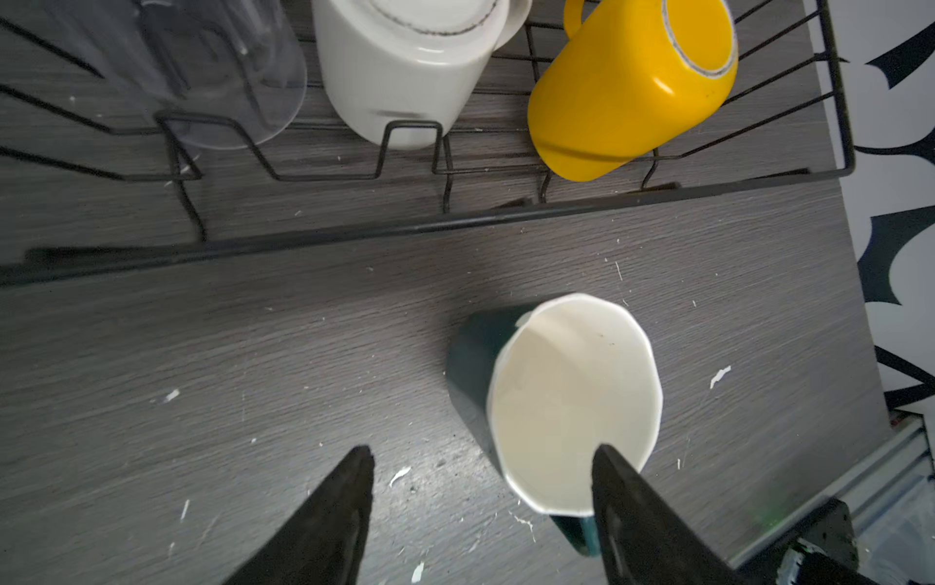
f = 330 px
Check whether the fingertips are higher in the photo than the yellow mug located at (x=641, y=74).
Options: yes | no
no
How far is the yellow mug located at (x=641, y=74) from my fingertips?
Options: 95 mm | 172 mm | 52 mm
172 mm
